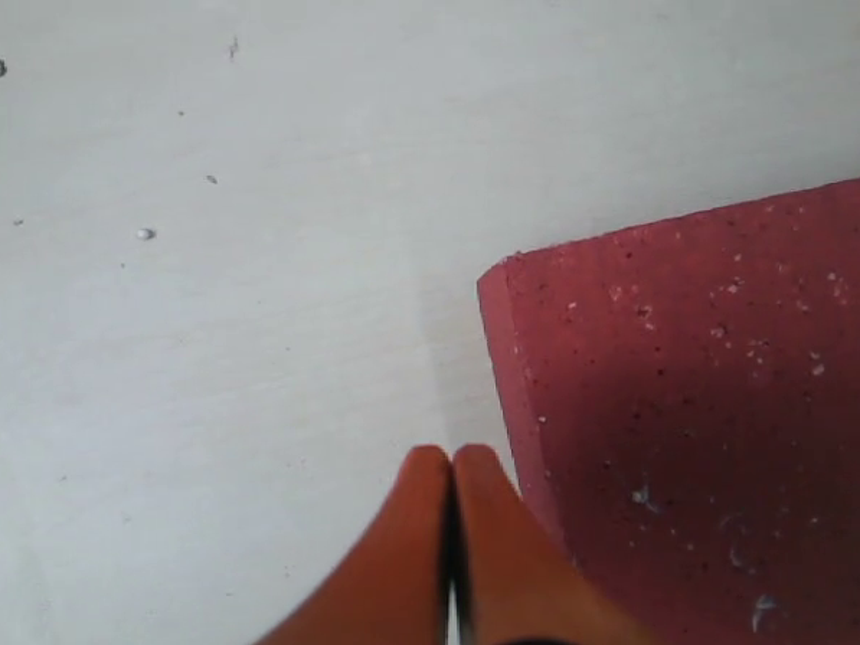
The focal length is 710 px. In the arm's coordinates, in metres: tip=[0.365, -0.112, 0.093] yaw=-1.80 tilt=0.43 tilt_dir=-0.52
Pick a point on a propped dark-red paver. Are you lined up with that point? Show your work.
Propped dark-red paver: at (699, 367)
Where the gripper would land: (405, 430)
Error right in the image ~ 0.069 m
Error up in the image ~ 0.021 m
Image right, in the arm's axes = (cos(yaw), sin(yaw)) = (cos(-1.80), sin(-1.80)) = (-0.227, -0.974)
Image up, in the arm's axes = (-sin(yaw), cos(yaw)) = (0.974, -0.227)
Move = error right * image right + error up * image up = 0.069 * (-0.227, -0.974) + 0.021 * (0.974, -0.227) = (0.005, -0.072) m
New position = tip + move = (0.365, -0.112) + (0.005, -0.072) = (0.370, -0.184) m
Length of the move = sqrt(0.005**2 + (-0.072)**2) = 0.072 m
Lined up (within 0.02 m)? 0.072 >= 0.02, so no
